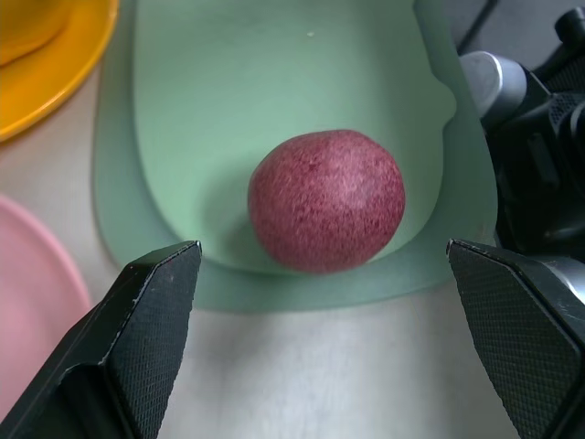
[request] In the actual world, the reddish-purple fruit at pixel x=327, y=200 is how far from pixel x=216, y=374? In cm, please.
[reply] 9.1 cm
[request] In the actual world, pixel x=313, y=168 is how far from pixel x=341, y=26? In cm, please.
[reply] 14.7 cm
[request] In the actual world, pixel x=109, y=61 is how far from pixel x=245, y=326? In cm, please.
[reply] 16.4 cm
